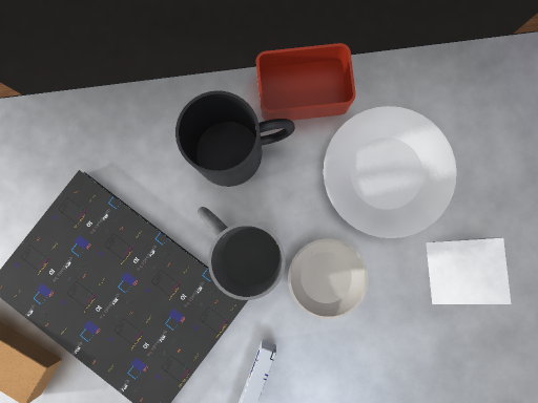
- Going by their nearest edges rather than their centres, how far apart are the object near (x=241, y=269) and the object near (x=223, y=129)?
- 29 mm
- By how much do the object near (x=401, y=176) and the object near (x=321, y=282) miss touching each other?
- 20 mm
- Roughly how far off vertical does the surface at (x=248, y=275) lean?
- 90°
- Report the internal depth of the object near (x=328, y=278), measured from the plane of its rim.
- 18 mm
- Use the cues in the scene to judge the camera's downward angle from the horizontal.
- 86°
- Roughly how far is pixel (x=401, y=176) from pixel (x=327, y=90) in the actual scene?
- 131 mm
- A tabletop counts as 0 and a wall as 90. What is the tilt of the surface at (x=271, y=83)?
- 0°
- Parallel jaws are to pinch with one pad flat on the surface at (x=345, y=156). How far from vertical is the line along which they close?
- 27°
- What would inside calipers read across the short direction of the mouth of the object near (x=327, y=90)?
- 62 mm
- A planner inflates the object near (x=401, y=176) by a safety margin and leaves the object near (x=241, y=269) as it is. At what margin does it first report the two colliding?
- 71 mm
